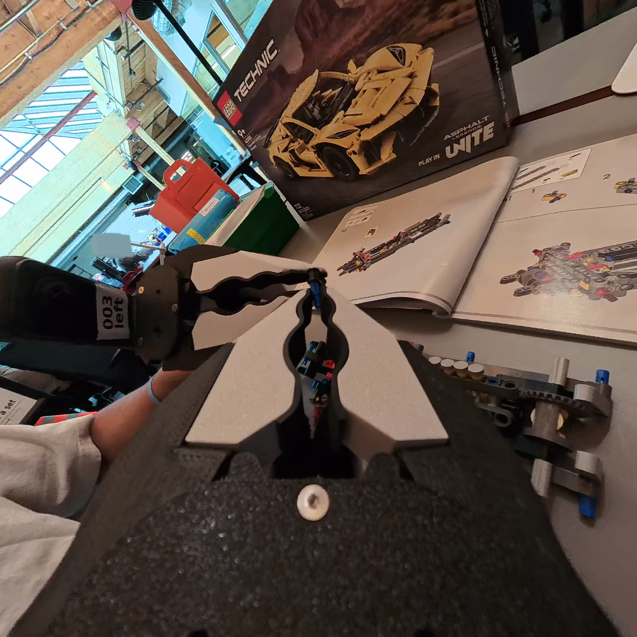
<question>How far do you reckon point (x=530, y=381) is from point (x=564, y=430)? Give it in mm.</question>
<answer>29 mm</answer>
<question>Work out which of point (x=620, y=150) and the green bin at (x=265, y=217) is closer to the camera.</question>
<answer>point (x=620, y=150)</answer>
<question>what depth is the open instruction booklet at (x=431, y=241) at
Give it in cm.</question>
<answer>27.1 cm</answer>
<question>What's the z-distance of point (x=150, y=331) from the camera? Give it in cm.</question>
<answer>20.0 cm</answer>
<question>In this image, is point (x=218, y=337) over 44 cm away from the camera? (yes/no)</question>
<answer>no</answer>
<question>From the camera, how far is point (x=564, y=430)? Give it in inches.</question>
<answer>5.7 in</answer>
